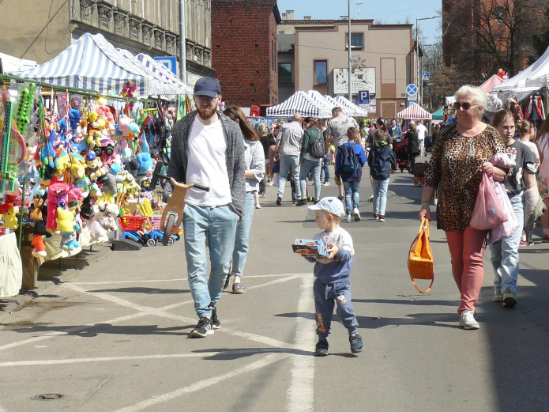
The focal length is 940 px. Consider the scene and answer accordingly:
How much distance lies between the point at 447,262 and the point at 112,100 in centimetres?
467

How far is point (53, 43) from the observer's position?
26312 millimetres

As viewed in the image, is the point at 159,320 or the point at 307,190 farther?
the point at 307,190

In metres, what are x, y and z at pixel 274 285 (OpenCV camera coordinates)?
(0.00, 0.84, 9.86)

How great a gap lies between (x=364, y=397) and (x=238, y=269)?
13.6 feet

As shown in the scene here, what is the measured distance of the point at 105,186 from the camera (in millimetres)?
10632

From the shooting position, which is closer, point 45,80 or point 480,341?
point 480,341

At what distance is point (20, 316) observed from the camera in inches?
331

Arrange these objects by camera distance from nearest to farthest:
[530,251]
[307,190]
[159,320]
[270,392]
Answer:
[270,392], [159,320], [530,251], [307,190]

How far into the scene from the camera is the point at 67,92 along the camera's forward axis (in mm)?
9861

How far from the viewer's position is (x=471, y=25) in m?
64.1

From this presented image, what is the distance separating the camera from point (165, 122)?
50.1 feet

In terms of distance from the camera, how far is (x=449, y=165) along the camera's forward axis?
7.47 m

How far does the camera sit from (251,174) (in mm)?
9556

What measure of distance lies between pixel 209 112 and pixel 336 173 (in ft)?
32.4

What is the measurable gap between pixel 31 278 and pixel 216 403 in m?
4.42

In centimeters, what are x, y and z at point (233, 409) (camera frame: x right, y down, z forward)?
(-23, 115, 538)

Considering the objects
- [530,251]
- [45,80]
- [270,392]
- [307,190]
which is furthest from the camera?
[307,190]

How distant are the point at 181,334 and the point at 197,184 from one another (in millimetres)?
1219

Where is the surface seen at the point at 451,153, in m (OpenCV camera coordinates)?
(1.42, -0.42, 7.43)

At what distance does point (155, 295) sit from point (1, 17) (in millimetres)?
19244

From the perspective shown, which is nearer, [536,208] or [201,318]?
[201,318]

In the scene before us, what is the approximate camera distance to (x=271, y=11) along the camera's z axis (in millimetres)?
61001
